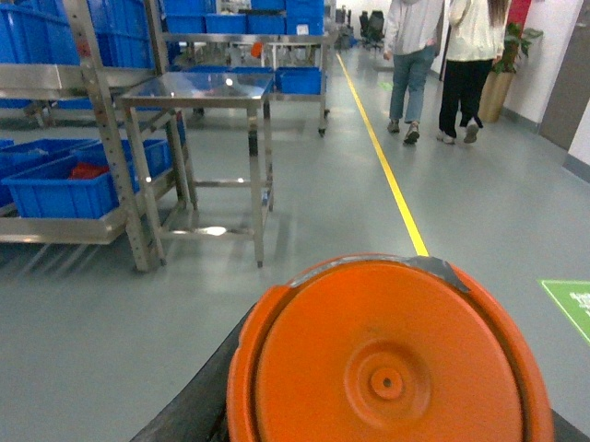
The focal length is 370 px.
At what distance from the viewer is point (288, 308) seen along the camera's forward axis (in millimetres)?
74

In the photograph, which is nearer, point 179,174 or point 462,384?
point 462,384

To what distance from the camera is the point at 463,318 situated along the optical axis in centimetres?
6.9

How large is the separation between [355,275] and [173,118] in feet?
6.727

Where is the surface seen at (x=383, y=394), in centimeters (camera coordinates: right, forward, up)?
(1.5, 6.9, -3.1)

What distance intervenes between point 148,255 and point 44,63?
84.6 cm

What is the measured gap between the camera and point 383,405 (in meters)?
0.068

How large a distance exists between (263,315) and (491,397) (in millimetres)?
44

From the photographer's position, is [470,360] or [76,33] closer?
[470,360]

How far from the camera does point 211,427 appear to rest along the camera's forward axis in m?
0.068

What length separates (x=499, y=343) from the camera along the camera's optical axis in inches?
2.64

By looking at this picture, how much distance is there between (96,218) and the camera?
140.6 cm

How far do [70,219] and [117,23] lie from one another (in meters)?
0.849

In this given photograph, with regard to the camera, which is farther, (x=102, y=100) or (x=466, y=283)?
(x=102, y=100)

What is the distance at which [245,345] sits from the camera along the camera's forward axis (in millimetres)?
72

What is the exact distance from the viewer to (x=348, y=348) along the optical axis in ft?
0.236

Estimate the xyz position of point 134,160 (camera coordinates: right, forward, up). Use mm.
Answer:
(-677, 1483, 282)

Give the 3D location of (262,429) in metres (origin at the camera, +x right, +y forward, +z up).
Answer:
(-0.007, 0.067, -0.036)

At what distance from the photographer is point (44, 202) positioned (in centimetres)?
139.4

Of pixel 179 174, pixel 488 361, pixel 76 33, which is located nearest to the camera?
pixel 488 361

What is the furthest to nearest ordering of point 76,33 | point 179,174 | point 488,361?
point 179,174 → point 76,33 → point 488,361

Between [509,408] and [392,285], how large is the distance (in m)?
0.029

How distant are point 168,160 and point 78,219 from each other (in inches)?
35.78
